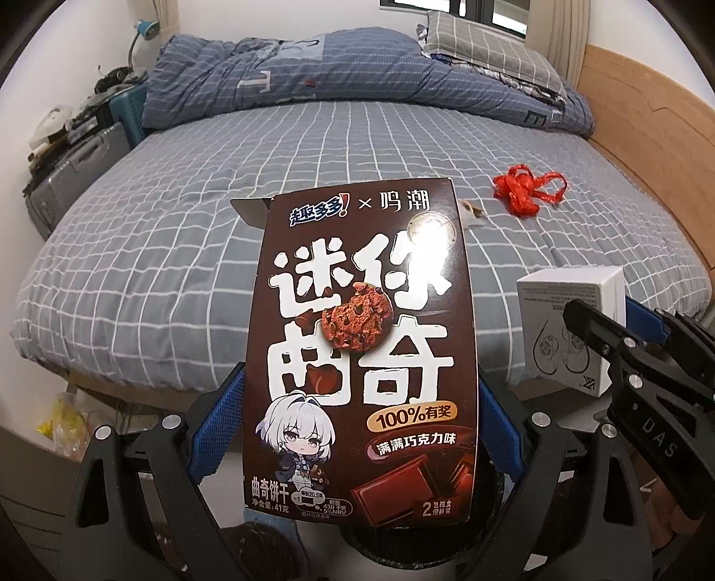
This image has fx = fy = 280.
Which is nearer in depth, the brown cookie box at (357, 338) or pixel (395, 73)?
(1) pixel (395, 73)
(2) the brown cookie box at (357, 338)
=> 2
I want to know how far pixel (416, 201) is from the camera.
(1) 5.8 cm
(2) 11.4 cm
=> 2
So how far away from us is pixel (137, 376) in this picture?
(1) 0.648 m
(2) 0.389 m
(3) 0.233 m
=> 3
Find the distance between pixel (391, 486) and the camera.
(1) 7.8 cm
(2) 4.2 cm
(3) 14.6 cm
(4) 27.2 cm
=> 1
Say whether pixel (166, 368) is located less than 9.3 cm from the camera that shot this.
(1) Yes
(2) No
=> 2
